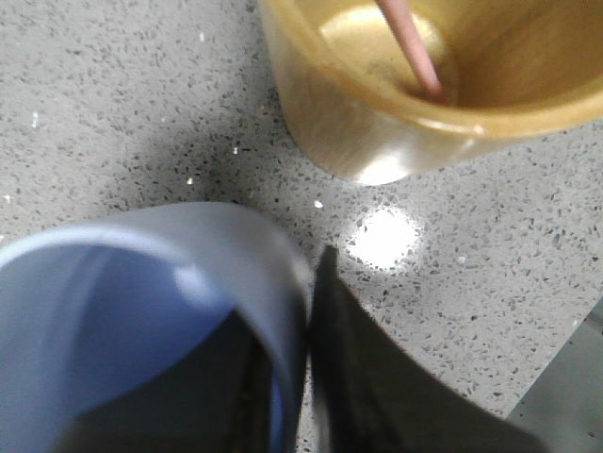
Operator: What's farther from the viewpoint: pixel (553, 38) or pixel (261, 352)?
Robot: Pixel (553, 38).
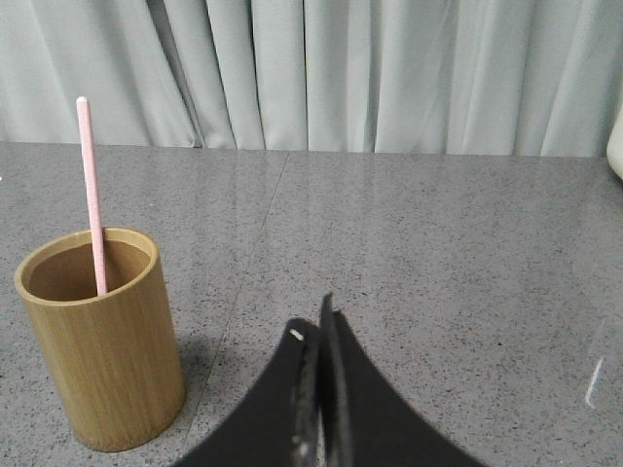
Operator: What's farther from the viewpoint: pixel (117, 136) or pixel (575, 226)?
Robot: Pixel (117, 136).
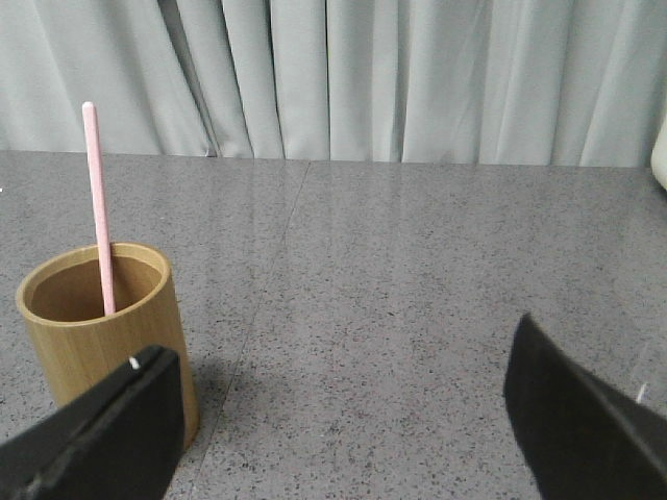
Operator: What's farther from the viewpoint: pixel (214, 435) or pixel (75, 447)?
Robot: Pixel (214, 435).
